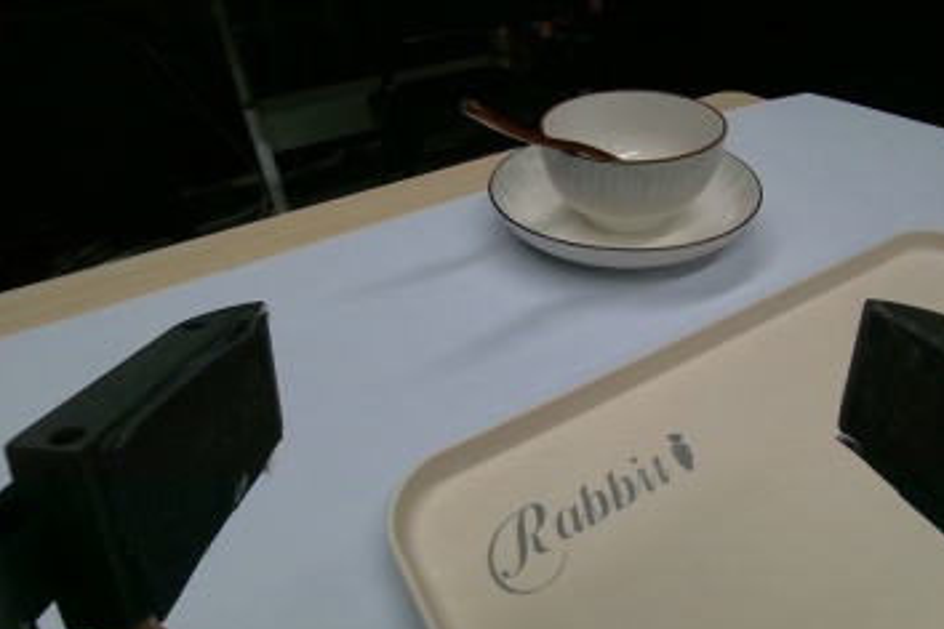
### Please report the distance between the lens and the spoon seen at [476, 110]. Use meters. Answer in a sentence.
Looking through the camera, the spoon seen at [476, 110] is about 0.278 meters away.

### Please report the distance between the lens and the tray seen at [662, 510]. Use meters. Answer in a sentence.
Looking through the camera, the tray seen at [662, 510] is about 0.229 meters away.

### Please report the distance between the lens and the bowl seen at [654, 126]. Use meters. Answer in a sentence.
Looking through the camera, the bowl seen at [654, 126] is about 0.401 meters away.

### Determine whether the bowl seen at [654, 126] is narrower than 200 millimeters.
yes

